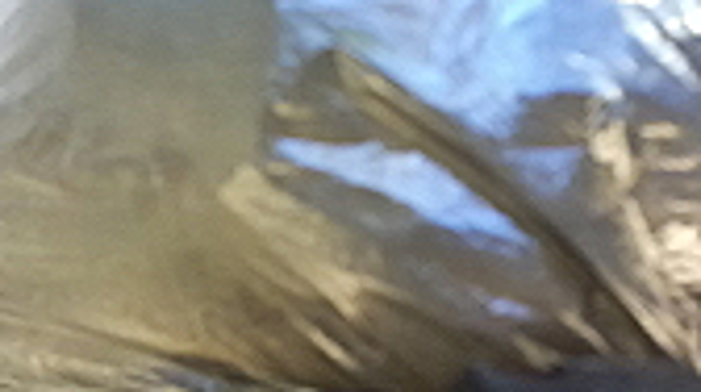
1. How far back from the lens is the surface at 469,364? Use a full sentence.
Looking through the camera, the surface at 469,364 is about 23.3 centimeters away.
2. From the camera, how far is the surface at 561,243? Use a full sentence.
The surface at 561,243 is at a depth of 21.9 centimeters.
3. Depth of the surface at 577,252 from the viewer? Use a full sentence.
The surface at 577,252 appears at a camera distance of 22.0 centimeters.
